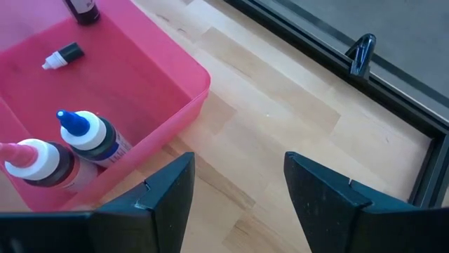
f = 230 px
Were the black frame rail at (400, 103) moved across to the gripper's other side, would it appear left of the gripper in the image? yes
If the gripper was sweeping rightward in the camera view to line up with the black frame rail at (400, 103) and stopped now, which describes its error, stopped short or overshot? stopped short
